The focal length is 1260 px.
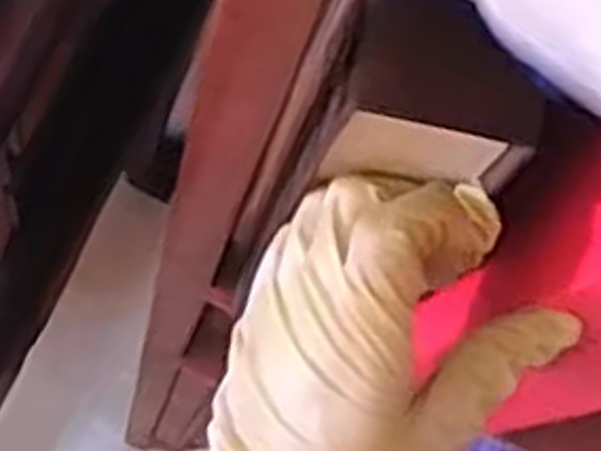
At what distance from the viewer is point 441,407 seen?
15.04 inches

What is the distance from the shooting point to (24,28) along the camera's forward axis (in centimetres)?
56.8

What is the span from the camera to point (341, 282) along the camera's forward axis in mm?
367

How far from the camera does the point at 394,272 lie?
0.360m

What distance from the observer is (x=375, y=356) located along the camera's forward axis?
365 millimetres

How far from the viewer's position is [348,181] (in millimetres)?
379

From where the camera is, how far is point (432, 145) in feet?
1.248

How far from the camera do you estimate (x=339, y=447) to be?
0.371m

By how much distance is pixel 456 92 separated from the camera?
0.332 metres
